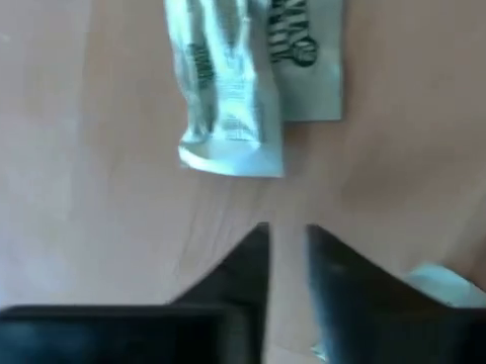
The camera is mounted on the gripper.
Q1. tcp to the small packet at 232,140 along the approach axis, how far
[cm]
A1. 0.5 centimetres

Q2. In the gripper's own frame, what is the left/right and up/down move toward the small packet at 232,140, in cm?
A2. left: 2.0 centimetres, up: 3.3 centimetres

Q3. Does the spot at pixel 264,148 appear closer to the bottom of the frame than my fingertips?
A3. no

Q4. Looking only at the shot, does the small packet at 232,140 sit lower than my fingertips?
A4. no

